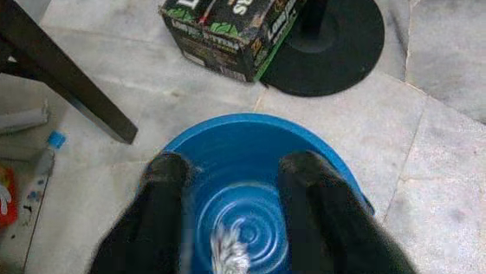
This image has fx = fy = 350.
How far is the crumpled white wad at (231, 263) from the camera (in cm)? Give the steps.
Real span ≈ 6.7 cm
Edge pixels: (213, 271), (249, 257)
Span in the image = sqrt((249 - 213)^2 + (271 - 257)^2) = 39 px
Depth = focal length * real span / span in the image = 350 * 6.7 / 39 = 60.1 cm
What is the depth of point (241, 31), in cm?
56.9
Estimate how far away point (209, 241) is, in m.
0.623
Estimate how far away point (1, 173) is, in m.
0.691
